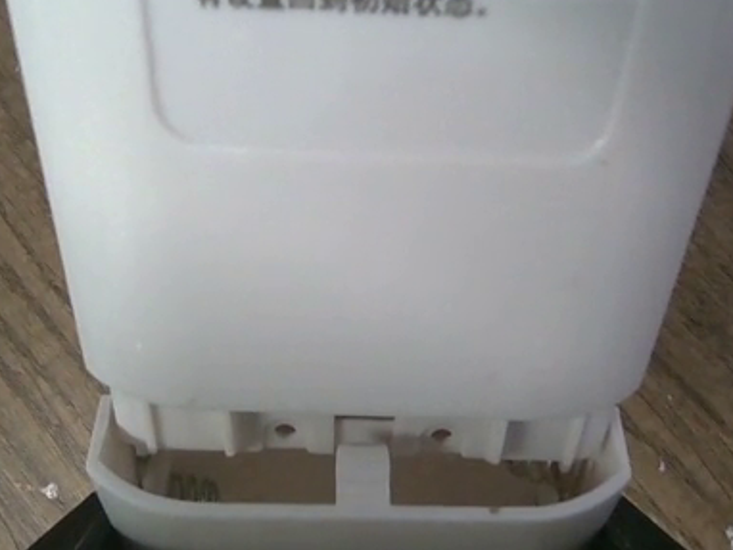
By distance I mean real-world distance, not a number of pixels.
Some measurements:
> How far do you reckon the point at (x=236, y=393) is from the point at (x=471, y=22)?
About 3.9 cm.
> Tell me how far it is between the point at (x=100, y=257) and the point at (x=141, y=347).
About 0.9 cm.
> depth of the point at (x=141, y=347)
About 6.7 cm.
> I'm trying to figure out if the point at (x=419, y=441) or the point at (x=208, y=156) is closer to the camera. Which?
The point at (x=208, y=156).
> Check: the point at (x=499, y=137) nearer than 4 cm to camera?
Nope.
